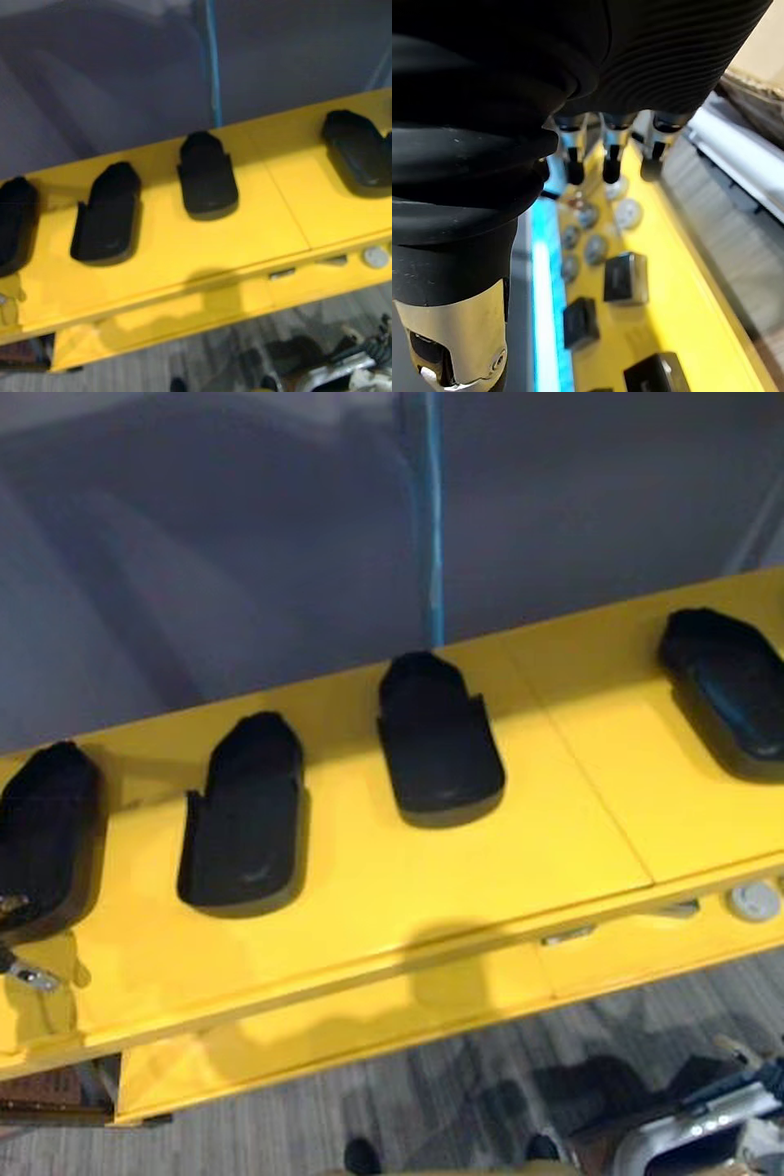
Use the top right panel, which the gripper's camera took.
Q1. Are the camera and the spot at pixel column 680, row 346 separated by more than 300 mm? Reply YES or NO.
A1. YES

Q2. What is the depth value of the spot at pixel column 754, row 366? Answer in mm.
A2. 361 mm from the camera.

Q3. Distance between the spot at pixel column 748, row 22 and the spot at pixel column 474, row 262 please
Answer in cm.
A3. ~9.9 cm

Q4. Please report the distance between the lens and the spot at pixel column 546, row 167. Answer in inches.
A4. About 3.3 in from the camera.

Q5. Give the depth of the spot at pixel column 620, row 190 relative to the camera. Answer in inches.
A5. 28.3 in or so.

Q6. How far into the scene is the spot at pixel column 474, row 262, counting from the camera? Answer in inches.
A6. About 2.8 in from the camera.

